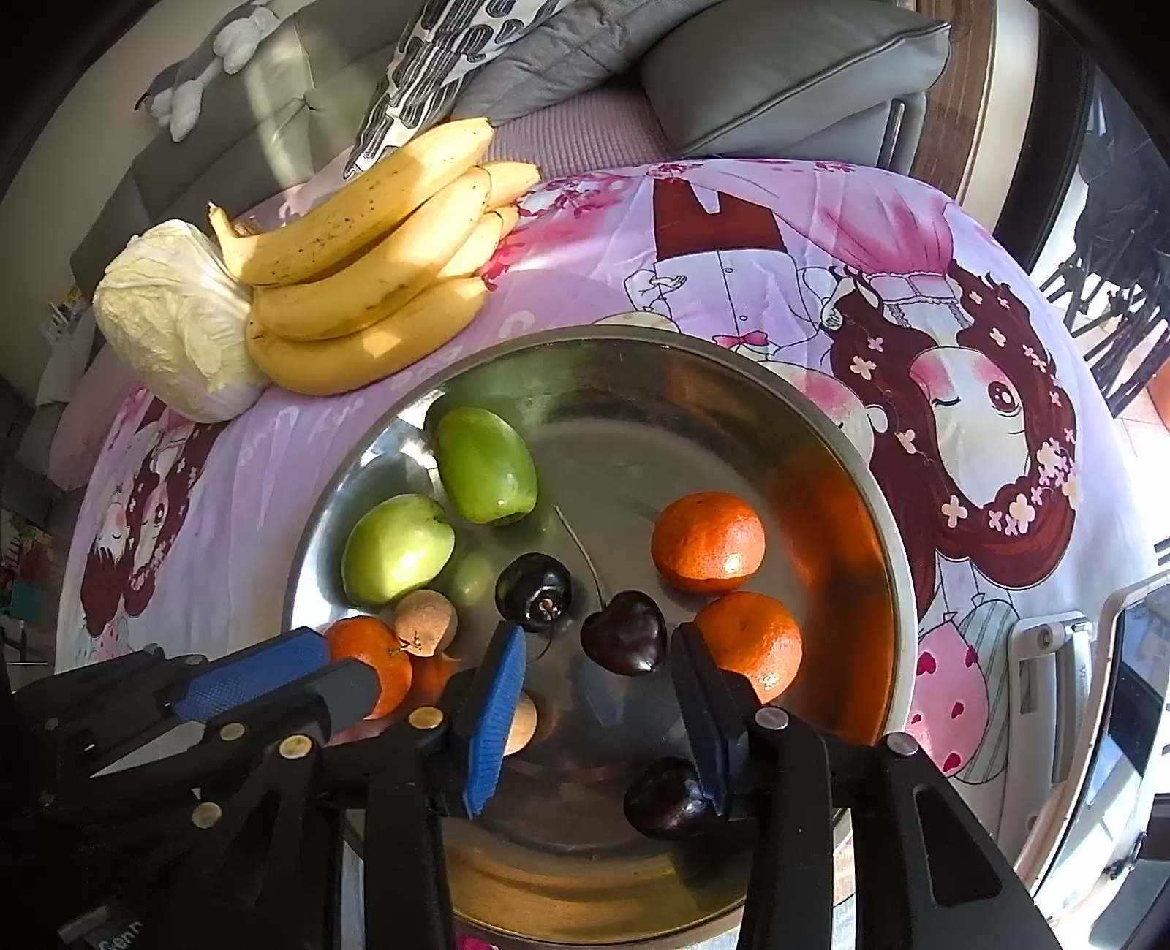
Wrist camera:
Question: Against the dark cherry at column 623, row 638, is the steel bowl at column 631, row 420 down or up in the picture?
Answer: Up

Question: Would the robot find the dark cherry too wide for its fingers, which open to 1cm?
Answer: Yes

